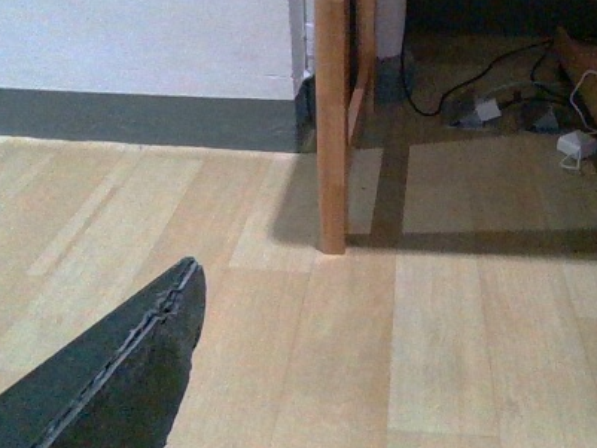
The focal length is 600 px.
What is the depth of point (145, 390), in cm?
8.0
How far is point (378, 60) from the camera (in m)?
1.30
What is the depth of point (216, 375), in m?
0.69
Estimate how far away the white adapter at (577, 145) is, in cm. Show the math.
Actual size ≈ 7.3 cm
Endpoints: (559, 139), (596, 151)
Size in the image = sqrt((596 - 559)^2 + (151 - 139)^2) = 39 px
Distance = focal length * actual size / size in the image = 600 * 7.3 / 39 = 112.3 cm
